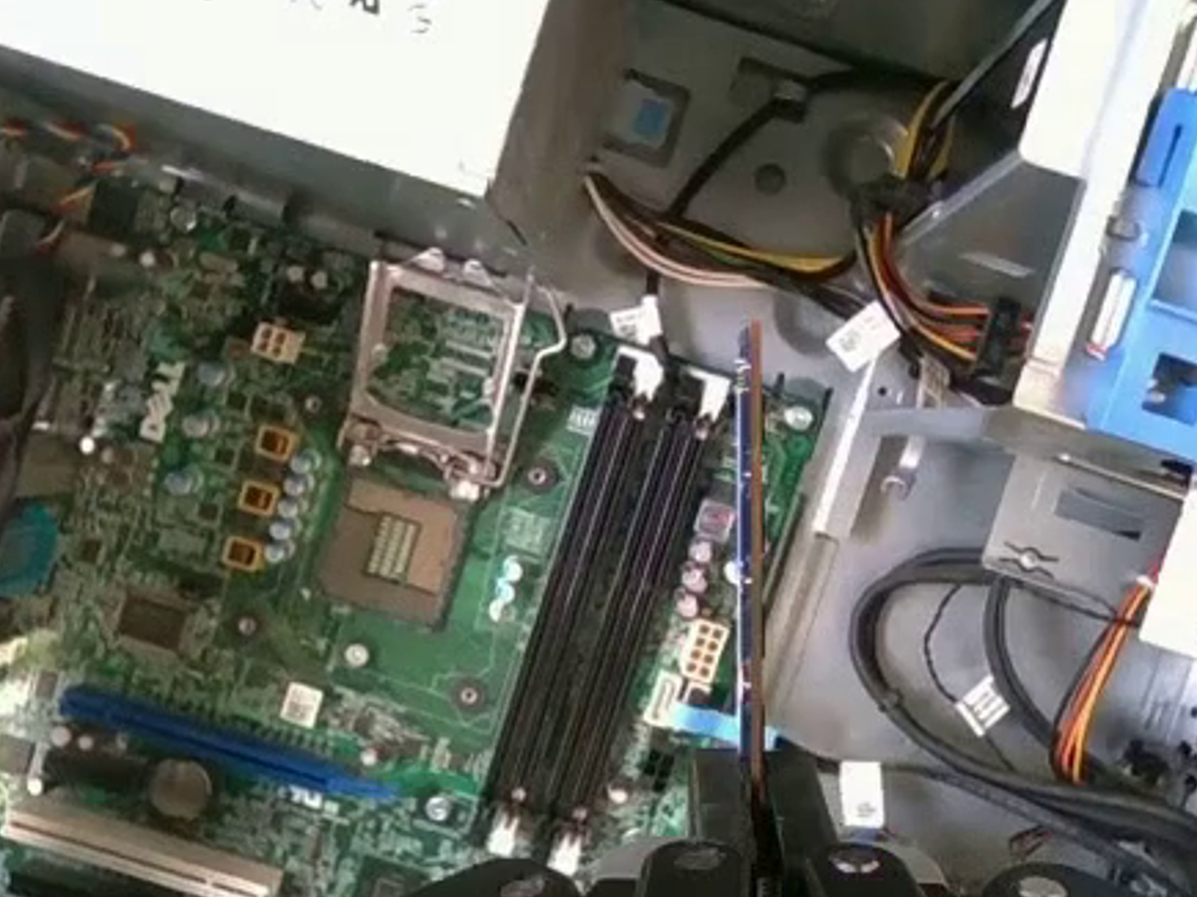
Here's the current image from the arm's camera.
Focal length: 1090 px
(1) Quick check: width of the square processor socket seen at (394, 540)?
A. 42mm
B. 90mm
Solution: A
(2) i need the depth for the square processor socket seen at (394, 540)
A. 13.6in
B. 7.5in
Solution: A
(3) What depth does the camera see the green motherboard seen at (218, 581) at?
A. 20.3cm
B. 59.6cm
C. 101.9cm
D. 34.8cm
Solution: D
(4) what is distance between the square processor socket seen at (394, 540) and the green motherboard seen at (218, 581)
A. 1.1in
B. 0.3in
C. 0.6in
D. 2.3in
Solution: D
